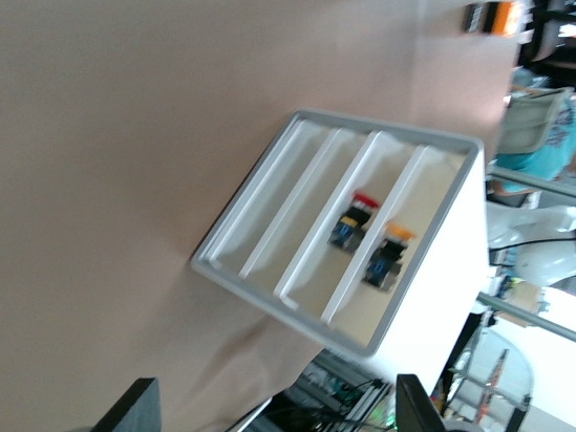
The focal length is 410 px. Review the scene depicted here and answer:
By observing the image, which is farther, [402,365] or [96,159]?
[402,365]

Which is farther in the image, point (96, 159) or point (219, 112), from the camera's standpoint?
point (219, 112)

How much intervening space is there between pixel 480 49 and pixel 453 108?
185mm

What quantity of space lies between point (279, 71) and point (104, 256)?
34.0cm

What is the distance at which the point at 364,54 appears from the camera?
725mm

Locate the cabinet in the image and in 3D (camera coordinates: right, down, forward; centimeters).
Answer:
(385,238), at (11.7, 2.7, 48.1)

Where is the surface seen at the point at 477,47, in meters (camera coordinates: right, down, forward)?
(0.526, -0.466, 1.114)

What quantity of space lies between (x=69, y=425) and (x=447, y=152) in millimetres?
577

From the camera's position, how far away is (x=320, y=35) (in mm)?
625

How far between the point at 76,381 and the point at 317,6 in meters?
0.597

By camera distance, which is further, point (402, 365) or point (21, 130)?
point (402, 365)

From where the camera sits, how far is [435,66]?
95.5 centimetres

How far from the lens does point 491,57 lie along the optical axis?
1218mm

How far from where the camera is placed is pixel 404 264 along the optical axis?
1.536 ft

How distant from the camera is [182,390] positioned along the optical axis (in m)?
0.637

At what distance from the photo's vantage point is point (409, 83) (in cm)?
88.3

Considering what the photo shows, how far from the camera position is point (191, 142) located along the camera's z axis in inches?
20.15

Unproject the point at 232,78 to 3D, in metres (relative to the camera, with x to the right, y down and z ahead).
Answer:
(-0.070, -0.175, 0.528)
